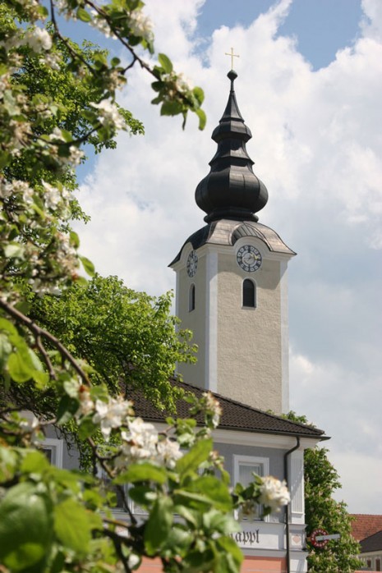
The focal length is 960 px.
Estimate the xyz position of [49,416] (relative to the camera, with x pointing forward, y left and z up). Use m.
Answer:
(12.21, 1.80, -1.65)

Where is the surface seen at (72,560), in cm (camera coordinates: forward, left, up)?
(268, 33, -76)

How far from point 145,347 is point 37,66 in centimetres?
499

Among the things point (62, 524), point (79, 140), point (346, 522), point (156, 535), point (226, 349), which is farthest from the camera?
point (226, 349)

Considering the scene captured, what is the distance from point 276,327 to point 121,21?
5139 centimetres

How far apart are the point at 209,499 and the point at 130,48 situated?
213 cm

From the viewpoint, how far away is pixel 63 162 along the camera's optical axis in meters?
4.31

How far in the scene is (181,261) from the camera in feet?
193

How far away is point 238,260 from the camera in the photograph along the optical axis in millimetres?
55531

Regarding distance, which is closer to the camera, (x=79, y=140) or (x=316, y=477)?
(x=79, y=140)

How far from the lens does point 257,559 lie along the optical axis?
2506 cm

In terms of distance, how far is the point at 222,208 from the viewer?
58.2 metres

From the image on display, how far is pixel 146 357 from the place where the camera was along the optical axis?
51.4 feet

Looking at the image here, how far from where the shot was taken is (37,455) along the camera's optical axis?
8.17 feet

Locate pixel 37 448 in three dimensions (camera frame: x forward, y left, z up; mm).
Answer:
(3674, 587, -620)

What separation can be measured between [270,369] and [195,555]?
2029 inches

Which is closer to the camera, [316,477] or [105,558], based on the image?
[105,558]

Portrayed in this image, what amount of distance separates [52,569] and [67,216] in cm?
259

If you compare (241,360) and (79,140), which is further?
(241,360)

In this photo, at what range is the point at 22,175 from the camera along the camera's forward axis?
1477 centimetres

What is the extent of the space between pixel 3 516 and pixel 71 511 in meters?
0.21

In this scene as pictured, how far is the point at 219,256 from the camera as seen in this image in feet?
181

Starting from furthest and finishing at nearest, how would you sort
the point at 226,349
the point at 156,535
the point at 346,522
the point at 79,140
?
the point at 226,349
the point at 346,522
the point at 79,140
the point at 156,535
